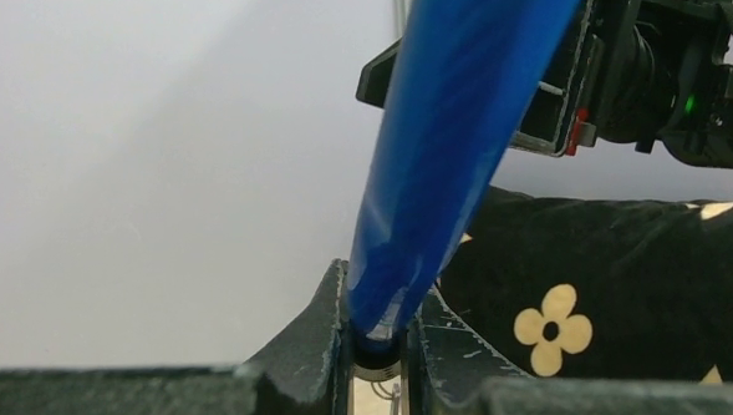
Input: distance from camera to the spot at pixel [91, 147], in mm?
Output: 636
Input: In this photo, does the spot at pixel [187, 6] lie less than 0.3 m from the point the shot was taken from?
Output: no
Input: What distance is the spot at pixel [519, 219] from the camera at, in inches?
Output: 30.4
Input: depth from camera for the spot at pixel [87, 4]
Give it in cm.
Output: 63.0
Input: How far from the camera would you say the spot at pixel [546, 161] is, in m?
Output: 0.885
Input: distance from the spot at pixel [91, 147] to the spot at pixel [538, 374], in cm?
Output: 61.3
